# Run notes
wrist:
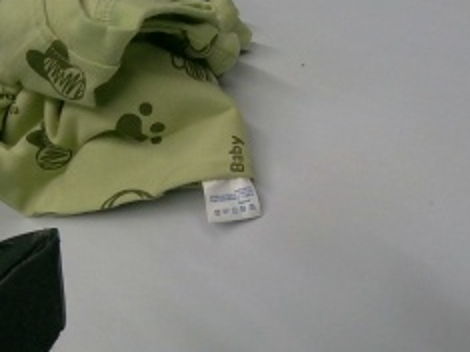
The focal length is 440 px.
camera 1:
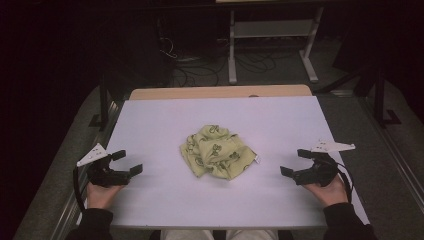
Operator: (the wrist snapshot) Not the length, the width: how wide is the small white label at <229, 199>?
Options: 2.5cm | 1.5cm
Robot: 2.5cm
